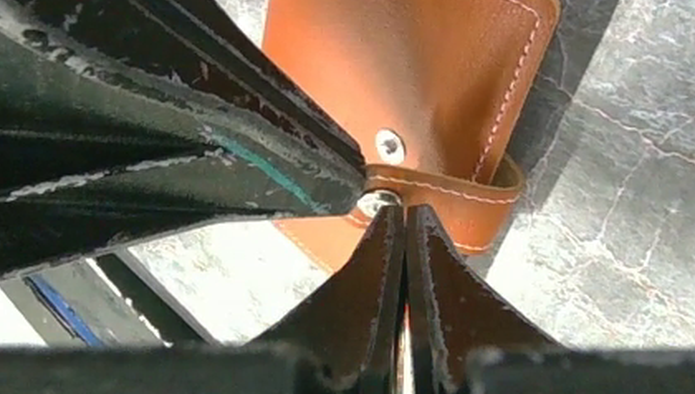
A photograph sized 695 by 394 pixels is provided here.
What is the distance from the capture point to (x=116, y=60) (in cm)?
9.5

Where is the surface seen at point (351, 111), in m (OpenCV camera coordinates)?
(0.001, -0.020, 0.162)

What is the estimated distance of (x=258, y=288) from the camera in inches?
10.89

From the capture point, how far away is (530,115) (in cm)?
16.1

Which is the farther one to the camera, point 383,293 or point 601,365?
point 383,293

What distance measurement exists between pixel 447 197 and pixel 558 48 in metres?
0.040

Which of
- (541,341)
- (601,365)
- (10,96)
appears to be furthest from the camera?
(10,96)

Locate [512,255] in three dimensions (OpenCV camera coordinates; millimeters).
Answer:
(43, 15, 182)

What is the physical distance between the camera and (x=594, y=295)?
169mm

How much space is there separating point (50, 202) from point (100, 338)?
0.295 meters

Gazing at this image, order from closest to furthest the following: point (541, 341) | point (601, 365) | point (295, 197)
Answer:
point (601, 365) → point (541, 341) → point (295, 197)

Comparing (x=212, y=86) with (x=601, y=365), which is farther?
(x=212, y=86)

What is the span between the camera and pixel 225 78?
115mm

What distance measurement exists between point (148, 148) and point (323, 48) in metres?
0.053

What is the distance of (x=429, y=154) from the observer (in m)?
0.155

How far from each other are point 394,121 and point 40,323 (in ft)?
1.224

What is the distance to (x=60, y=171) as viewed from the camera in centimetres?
11.8

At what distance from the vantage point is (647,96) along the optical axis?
13.9 centimetres

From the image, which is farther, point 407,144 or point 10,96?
point 407,144

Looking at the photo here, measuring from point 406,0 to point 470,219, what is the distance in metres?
0.050

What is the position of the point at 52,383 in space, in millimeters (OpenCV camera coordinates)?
(-14, 9, 36)

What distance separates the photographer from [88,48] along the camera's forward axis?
0.299 ft
